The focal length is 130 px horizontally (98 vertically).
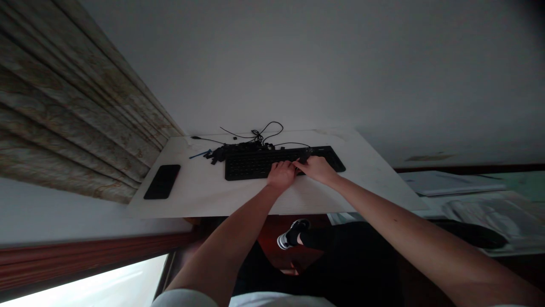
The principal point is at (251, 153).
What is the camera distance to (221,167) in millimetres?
501

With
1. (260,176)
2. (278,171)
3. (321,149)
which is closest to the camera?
(278,171)

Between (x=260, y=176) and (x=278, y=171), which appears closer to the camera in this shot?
(x=278, y=171)

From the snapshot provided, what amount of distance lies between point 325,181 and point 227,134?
47.0cm

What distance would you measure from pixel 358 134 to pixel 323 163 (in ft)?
1.26

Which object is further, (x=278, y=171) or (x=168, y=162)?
(x=168, y=162)

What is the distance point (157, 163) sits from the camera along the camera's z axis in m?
0.52

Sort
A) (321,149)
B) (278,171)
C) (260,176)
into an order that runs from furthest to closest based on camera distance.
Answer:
(321,149) > (260,176) > (278,171)

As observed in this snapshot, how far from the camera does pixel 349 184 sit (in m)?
0.31

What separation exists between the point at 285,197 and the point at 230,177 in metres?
0.20

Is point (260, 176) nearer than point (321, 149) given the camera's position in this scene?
Yes

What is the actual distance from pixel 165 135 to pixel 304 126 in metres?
0.64

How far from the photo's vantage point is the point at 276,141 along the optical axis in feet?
1.88

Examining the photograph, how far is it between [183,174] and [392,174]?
0.72 metres

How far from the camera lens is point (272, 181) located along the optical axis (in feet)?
1.31

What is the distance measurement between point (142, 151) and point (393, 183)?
84.7 centimetres

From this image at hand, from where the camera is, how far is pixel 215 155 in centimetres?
53.9

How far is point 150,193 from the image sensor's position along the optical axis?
17.13 inches

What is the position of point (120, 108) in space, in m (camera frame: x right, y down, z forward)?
(-0.371, -0.168, 0.376)

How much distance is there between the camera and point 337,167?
1.513 ft

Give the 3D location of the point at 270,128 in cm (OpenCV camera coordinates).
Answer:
(8.5, -14.6, 59.8)

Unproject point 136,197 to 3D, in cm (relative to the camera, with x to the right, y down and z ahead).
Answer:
(-37.3, 19.1, 43.1)

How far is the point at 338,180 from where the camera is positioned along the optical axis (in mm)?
318
